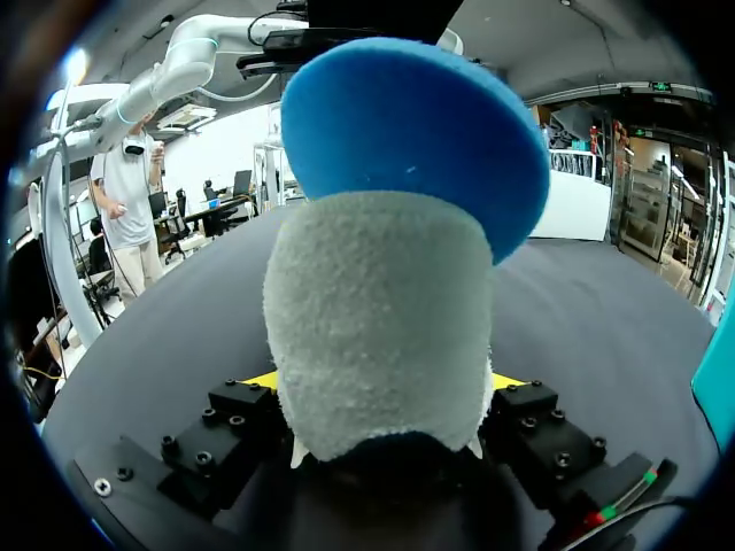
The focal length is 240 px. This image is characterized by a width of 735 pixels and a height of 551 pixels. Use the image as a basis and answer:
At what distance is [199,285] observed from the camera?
0.875 ft

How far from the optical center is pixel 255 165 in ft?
5.498

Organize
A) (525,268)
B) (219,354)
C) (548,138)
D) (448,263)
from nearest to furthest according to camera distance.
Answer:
1. (448,263)
2. (219,354)
3. (525,268)
4. (548,138)

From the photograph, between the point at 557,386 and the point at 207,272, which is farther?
the point at 207,272

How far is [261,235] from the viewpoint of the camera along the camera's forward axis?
47.0 centimetres

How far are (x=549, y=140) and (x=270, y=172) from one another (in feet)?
12.870

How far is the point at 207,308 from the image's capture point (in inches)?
8.48

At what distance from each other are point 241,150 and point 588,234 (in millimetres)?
5562

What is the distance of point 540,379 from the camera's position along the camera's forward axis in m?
0.128

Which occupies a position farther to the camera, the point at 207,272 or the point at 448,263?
the point at 207,272

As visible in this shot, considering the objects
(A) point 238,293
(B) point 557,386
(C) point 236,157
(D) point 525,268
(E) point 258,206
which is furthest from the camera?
(C) point 236,157

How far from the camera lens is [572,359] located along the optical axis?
0.449 ft

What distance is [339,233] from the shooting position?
0.164 ft

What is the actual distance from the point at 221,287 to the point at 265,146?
1793mm

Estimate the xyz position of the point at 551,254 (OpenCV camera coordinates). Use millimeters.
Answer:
(278, -47, 331)

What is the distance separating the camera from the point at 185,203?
278.3cm

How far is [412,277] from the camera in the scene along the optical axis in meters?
0.050

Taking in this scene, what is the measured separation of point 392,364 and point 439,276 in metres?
0.022

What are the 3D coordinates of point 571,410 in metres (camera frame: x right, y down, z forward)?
(0.116, 0.079, 0.100)

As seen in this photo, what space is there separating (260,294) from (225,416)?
0.673ft

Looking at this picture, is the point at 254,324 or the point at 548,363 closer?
the point at 548,363

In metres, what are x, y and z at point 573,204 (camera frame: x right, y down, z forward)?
(0.395, -0.163, 0.371)

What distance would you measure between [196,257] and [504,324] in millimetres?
526
